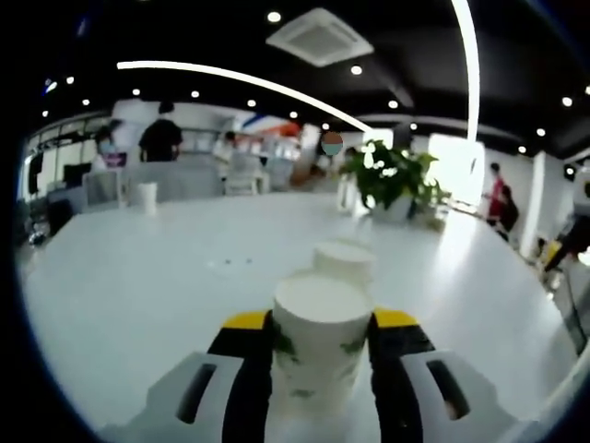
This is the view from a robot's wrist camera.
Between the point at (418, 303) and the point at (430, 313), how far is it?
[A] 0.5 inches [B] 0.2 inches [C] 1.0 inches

[C]

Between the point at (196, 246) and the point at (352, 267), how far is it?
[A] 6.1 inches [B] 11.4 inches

[B]

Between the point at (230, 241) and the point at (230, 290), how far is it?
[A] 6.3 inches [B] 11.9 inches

[A]

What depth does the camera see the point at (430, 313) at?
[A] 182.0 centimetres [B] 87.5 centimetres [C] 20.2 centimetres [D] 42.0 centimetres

[C]

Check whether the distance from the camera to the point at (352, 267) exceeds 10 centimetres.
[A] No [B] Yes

[B]

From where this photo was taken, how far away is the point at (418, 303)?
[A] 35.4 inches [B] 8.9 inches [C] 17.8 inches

[B]

